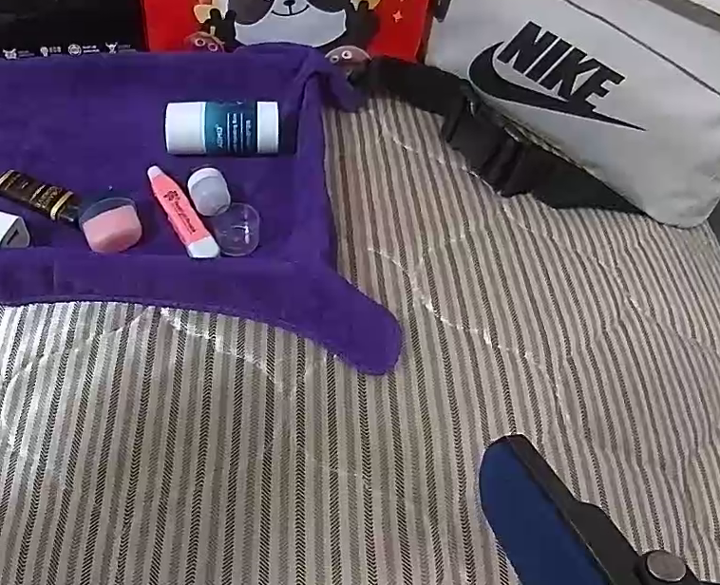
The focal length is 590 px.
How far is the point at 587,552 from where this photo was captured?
78mm

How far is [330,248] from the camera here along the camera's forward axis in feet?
1.022

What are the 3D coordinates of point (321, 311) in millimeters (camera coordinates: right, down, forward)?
(-19, 10, 297)

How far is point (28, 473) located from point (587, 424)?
0.294 m

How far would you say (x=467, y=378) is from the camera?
31.2cm

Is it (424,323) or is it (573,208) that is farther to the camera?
(573,208)

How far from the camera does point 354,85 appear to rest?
43.6 centimetres

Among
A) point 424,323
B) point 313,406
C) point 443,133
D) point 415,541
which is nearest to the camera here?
point 415,541

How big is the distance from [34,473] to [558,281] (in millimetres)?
324

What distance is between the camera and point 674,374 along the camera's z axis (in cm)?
33.5

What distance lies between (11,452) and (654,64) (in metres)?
0.452

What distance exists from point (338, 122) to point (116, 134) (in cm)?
16.6

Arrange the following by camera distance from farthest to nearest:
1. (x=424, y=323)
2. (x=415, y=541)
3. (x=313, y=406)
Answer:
1. (x=424, y=323)
2. (x=313, y=406)
3. (x=415, y=541)

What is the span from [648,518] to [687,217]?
240 millimetres

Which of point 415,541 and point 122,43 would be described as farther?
point 122,43

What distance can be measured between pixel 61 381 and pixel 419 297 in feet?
0.675

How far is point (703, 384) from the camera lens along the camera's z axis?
1.099ft

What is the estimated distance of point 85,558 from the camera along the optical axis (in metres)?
0.223

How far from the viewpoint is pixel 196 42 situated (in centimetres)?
41.9

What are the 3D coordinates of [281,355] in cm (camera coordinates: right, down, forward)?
(-4.0, 3.3, 30.2)

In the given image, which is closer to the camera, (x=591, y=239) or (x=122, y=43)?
(x=591, y=239)

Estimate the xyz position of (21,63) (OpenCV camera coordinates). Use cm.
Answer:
(-26.2, -18.5, 38.1)

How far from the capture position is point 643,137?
1.220 feet
